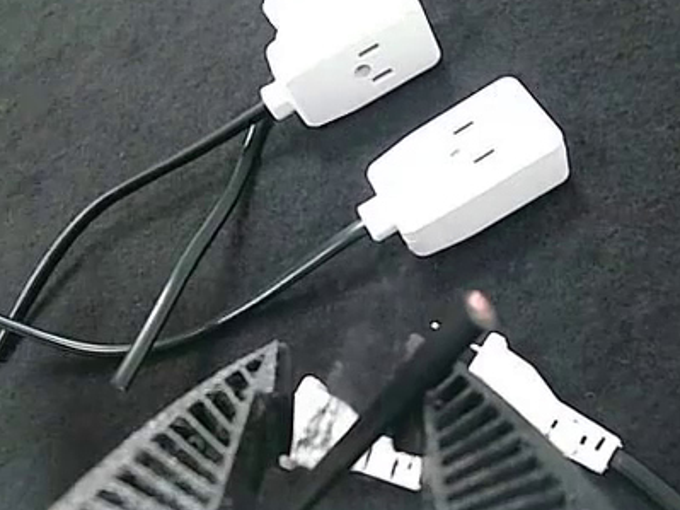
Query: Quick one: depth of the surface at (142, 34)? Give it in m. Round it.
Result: 0.31 m
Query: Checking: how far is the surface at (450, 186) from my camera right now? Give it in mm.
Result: 201 mm
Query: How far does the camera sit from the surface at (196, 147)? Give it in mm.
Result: 261 mm
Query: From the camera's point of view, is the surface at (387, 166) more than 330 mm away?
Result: nope
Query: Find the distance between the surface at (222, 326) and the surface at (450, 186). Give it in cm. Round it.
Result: 8 cm
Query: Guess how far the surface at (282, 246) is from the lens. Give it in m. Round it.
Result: 0.24 m
